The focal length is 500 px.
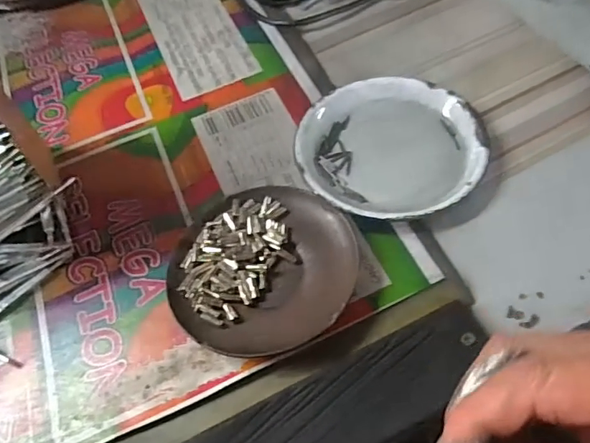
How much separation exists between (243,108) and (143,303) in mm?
175

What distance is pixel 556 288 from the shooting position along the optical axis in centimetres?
28.9

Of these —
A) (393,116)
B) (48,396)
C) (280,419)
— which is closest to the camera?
(280,419)

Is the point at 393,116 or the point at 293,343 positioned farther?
the point at 393,116

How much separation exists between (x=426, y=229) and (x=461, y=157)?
0.069m

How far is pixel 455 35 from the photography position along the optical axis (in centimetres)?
43.2

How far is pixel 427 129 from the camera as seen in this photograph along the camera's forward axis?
37.3cm

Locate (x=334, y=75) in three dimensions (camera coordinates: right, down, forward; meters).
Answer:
(0.035, -0.122, 0.427)

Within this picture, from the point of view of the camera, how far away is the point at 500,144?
14.06 inches

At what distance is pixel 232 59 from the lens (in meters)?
0.454

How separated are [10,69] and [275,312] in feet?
1.191

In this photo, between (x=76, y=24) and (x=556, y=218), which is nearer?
(x=556, y=218)

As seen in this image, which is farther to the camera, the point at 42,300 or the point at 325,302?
the point at 42,300

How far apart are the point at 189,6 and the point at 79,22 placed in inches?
4.14

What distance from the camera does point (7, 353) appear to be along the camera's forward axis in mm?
323

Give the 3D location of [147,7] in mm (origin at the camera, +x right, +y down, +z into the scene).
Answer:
(-140, -206, 516)

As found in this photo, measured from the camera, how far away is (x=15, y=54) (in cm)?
50.1

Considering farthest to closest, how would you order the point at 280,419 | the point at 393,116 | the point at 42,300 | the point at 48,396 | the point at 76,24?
1. the point at 76,24
2. the point at 393,116
3. the point at 42,300
4. the point at 48,396
5. the point at 280,419

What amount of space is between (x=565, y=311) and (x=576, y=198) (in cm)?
8.8

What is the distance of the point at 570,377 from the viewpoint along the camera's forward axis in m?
0.140

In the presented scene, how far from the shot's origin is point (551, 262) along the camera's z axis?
0.984 ft

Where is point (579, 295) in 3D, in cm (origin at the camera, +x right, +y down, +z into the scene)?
(17.1, 4.5, 28.4)

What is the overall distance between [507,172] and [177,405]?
262 mm
